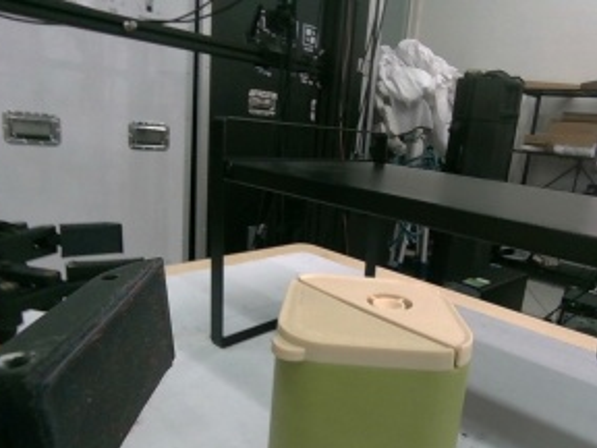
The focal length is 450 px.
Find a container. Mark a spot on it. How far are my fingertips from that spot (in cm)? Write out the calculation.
Where the fingertips would meet: at (377, 282), depth ≈ 11.2 cm
Container: at (370, 405), depth ≈ 12.4 cm
Forward = object depth - fingertip depth = 12.4 - 11.2 = 1.2 cm
Right of the fingertips ≈ -0.1 cm
Down from the fingertips ≈ 3.5 cm
Total distance = sqrt(forward^2 + right^2 + down^2) = sqrt(1.2^2 + (-0.1)^2 + 3.5^2) = 3.7 cm
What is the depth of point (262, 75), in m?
1.989
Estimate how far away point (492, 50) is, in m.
3.111
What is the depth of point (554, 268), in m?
2.813
